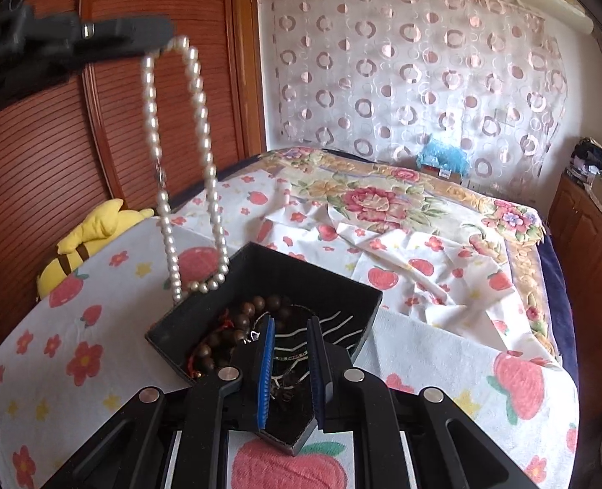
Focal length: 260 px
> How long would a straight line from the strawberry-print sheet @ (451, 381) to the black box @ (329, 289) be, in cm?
13.7 centimeters
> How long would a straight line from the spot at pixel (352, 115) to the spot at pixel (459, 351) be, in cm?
193.4 centimeters
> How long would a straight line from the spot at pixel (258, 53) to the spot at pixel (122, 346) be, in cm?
230.4 centimeters
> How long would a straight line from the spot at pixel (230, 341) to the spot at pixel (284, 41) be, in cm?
223.5 centimeters
